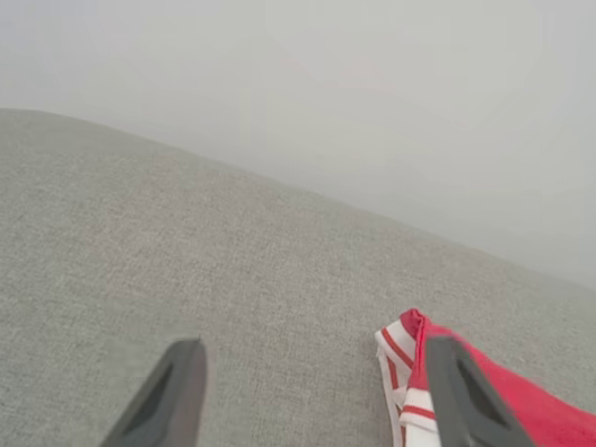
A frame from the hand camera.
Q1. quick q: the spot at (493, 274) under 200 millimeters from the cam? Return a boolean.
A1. false

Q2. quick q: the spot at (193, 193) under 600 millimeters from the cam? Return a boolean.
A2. true

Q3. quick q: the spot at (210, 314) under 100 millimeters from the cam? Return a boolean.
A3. false

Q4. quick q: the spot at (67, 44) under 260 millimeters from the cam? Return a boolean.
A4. false

